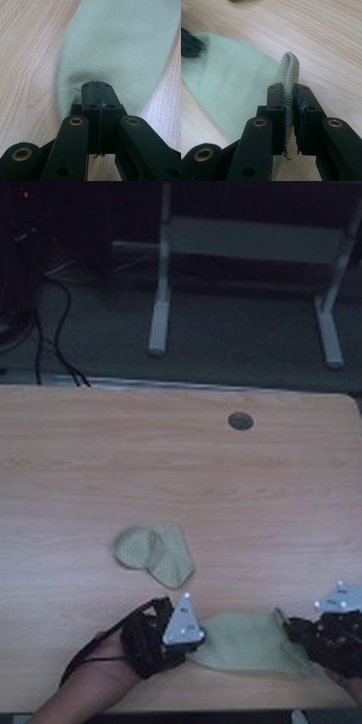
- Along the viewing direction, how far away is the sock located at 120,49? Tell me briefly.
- The z-distance from the camera to the sock located at 120,49 is 114mm.
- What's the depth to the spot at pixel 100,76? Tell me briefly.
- From the lens, the spot at pixel 100,76 is about 105mm away.
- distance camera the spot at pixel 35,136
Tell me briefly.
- Seen from the camera, the spot at pixel 35,136 lies at a depth of 105mm.
